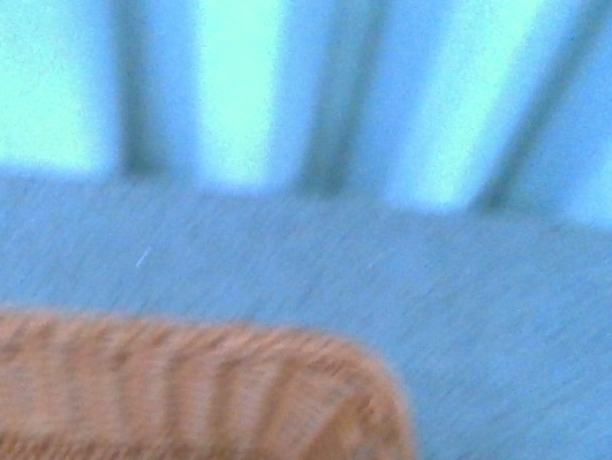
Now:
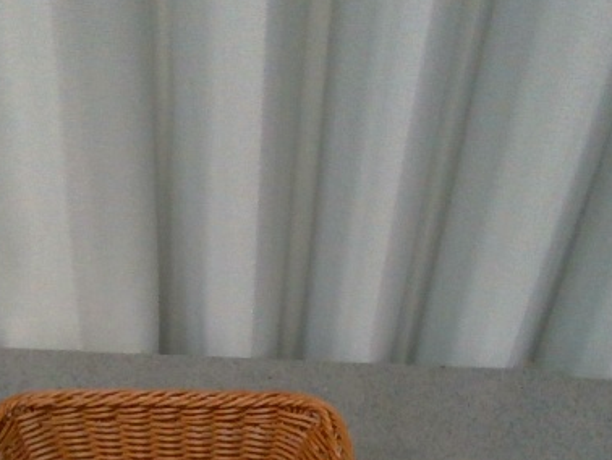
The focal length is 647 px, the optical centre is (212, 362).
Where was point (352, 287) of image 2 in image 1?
[442, 89]
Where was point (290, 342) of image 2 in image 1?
[327, 164]
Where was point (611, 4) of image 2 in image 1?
out of view
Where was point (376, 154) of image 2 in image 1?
out of view
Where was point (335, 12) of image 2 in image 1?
out of view
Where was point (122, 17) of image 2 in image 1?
out of view
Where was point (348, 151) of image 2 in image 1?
out of view
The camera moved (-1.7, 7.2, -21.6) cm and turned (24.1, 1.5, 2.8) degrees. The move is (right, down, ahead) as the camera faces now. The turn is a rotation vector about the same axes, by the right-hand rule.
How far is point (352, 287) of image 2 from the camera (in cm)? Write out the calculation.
In image 1: (442, 89)
Lens distortion: small
Corrected for the turn = (442, 89) rotated by (-24.1, -1.5, -2.8) degrees = (399, 367)
Parallax in y = 367 - 287 = 80 px
Pixels from centre = 367 - 362 = 5 px
Depth = (focal length * move down - pixels from centre * move ahead) / parallax = (647 * 7.2 - 5 * (-21.6)) / 80 = (4658.4 - (-108)) / 80 = 4766.4 / 80 = 59.6 cm
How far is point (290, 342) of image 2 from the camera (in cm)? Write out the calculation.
In image 1: (327, 164)
Lens distortion: small
Corrected for the turn = (327, 164) rotated by (-24.1, -1.5, -2.8) degrees = (303, 438)
Parallax in y = 438 - 342 = 96 px
Pixels from centre = 438 - 362 = 76 px
Depth = (focal length * move down - pixels from centre * move ahead) / parallax = (647 * 7.2 - 76 * (-21.6)) / 96 = (4658.4 - (-1641.6)) / 96 = 6300 / 96 = 65.6 cm
